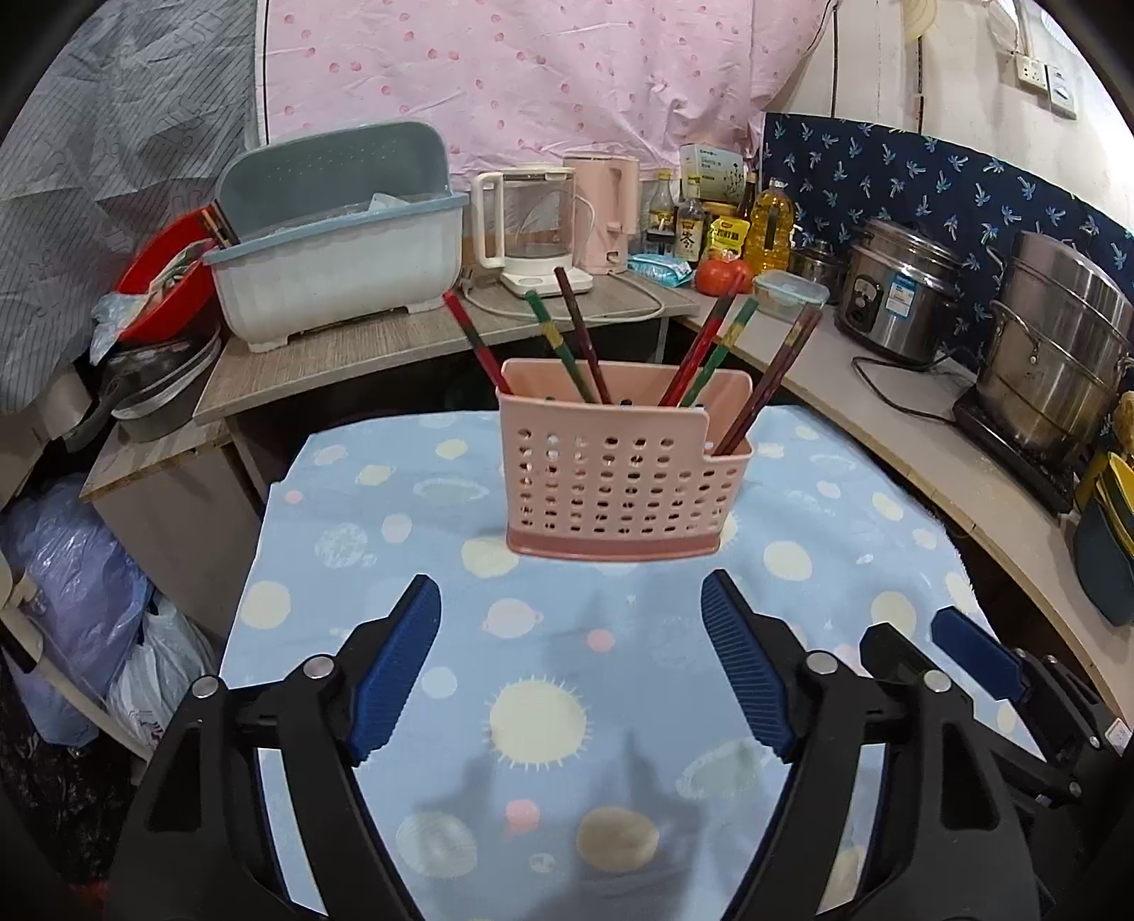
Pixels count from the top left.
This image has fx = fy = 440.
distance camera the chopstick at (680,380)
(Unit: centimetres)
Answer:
30.8 cm.
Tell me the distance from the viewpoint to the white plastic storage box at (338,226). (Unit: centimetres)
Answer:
45.3 cm.
